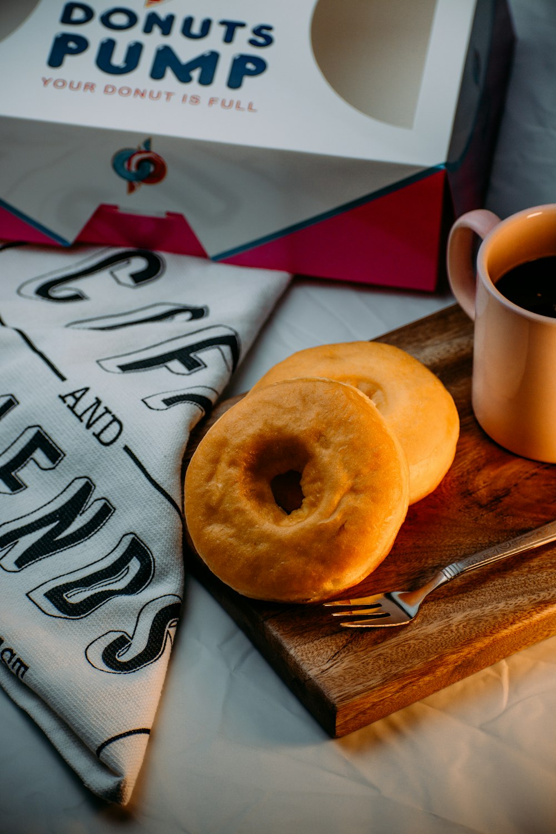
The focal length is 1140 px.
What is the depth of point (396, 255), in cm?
59.7
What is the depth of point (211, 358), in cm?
56.7
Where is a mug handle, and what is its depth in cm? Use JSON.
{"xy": [465, 255], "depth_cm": 52.9}
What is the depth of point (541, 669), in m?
0.483
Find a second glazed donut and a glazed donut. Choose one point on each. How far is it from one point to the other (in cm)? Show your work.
Second glazed donut: at (392, 398), depth ≈ 49.9 cm
Glazed donut: at (327, 485), depth ≈ 46.3 cm
Difference in the image plane ≈ 4.7 cm
Depth difference = 49.9 - 46.3 = 3.6 cm
Total distance = √(difference in the image plane² + depth difference²) = √(4.7² + 3.6²) = 5.9 cm
